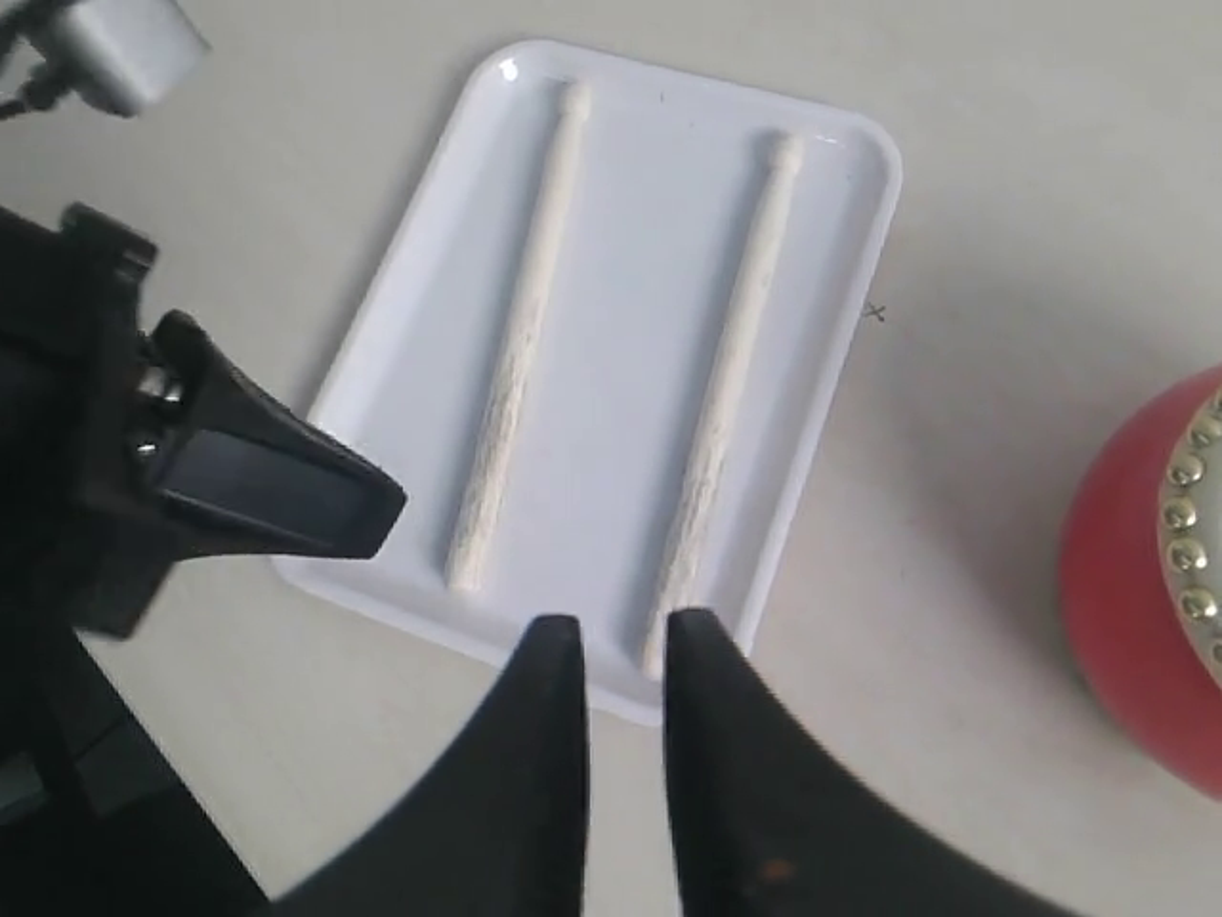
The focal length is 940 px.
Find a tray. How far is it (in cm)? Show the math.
Pixel: (640, 325)
Edges: (487, 660), (680, 71)
Apparent size = sqrt((680 - 487)**2 + (660 - 71)**2) = 620 px
True size ~ 27.3 cm
Depth = focal length * true size / apparent size = 940 * 27.3 / 620 = 41.4 cm
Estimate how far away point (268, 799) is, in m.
0.351
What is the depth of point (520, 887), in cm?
6.4
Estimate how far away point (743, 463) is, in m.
0.369
